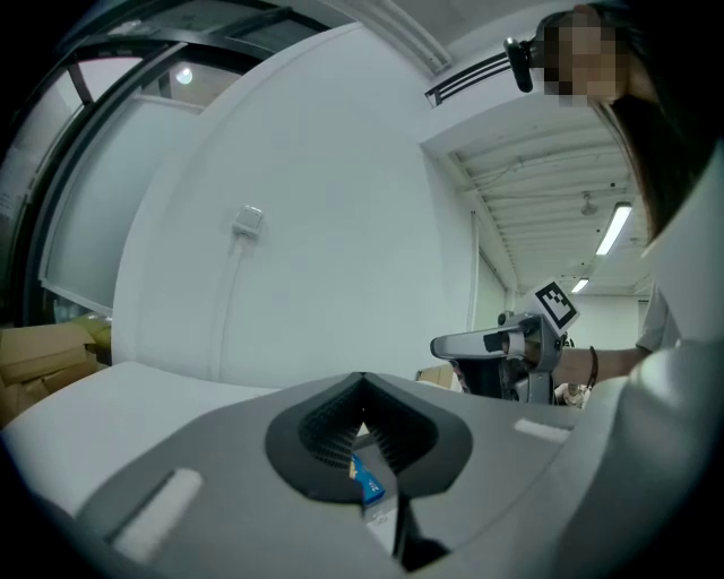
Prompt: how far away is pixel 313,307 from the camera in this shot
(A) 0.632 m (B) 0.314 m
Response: A

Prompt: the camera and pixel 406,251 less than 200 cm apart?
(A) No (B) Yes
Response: B

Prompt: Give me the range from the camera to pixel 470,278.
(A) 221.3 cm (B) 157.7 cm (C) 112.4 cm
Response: B

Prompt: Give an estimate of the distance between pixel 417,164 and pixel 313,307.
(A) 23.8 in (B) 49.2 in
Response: B

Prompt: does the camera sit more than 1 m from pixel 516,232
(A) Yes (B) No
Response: A

